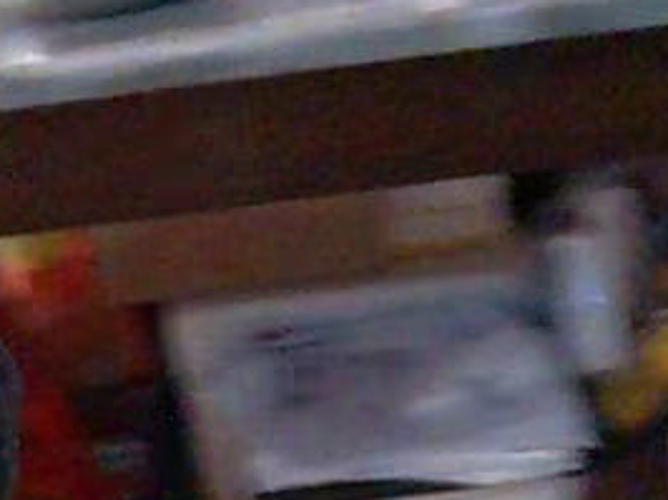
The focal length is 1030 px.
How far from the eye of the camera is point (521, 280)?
3.505ft

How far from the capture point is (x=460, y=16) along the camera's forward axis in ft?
1.491

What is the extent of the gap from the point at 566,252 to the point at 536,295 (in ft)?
0.208

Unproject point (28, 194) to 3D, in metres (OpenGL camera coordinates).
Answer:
(-0.150, 0.027, -0.496)

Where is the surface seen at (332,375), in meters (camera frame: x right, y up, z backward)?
(-0.002, -0.119, -0.963)

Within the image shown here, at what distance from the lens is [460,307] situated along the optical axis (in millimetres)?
1035

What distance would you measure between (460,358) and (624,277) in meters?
0.183

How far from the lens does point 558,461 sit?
34.51 inches

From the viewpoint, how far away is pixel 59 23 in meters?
0.497

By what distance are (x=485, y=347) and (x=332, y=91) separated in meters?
0.547

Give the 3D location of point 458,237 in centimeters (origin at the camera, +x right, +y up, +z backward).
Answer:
(13.1, 1.2, -110.2)

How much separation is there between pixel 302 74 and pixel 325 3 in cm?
3.8

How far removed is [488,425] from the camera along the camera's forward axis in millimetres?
893

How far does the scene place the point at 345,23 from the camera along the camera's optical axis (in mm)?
454

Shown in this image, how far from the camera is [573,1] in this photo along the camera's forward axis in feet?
1.499

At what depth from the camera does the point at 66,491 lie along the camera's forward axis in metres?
0.989
